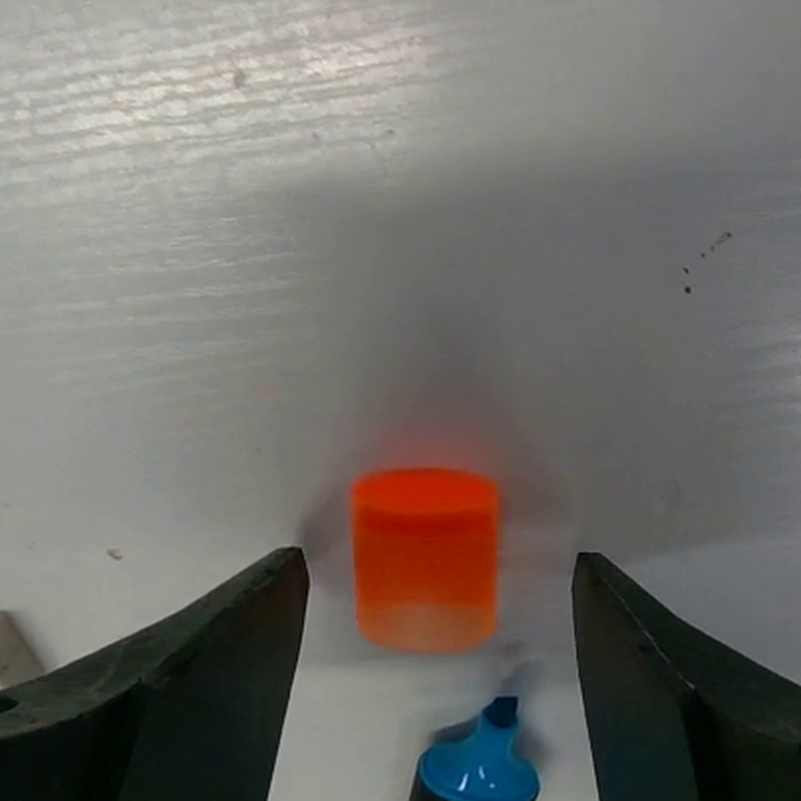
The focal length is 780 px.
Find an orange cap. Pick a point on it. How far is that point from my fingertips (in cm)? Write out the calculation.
Where the fingertips would meet: pixel (435, 571), depth ≈ 14.9 cm
Orange cap: pixel (424, 525), depth ≈ 13.5 cm
Ahead = object depth - fingertip depth = 13.5 - 14.9 = -1.4 cm
Right of the fingertips ≈ -0.1 cm
Down from the fingertips ≈ -1.0 cm
Straight-line distance = √(ahead² + right² + down²) = √((-1.4)² + (-0.1)² + (-1.0)²) = 1.7 cm
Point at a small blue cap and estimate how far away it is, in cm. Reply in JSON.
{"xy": [474, 774], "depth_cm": 16.5}
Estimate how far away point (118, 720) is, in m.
0.074
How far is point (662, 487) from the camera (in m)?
0.142
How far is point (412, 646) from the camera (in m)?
0.143
